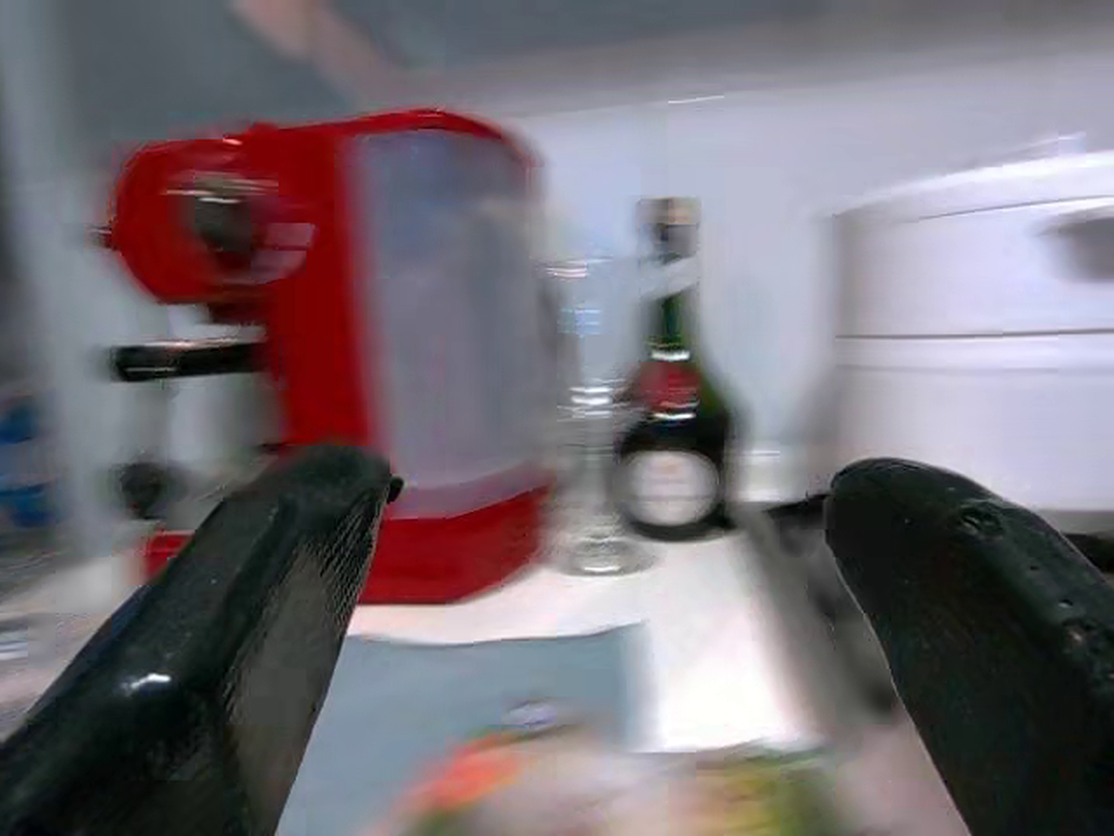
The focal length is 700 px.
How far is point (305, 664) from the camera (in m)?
0.073
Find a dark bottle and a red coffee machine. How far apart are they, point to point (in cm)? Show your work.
Dark bottle: pixel (671, 486), depth: about 47.9 cm
Red coffee machine: pixel (369, 239), depth: about 38.8 cm
Offset in the image plane: about 23.4 cm
Depth offset = 47.9 - 38.8 = 9.1 cm
Straight-line distance = sqrt(offset in the image plane^2 + depth offset^2) = sqrt(23.4^2 + 9.1^2) = 25.1 cm
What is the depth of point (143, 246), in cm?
40.5
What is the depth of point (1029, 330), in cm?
30.5
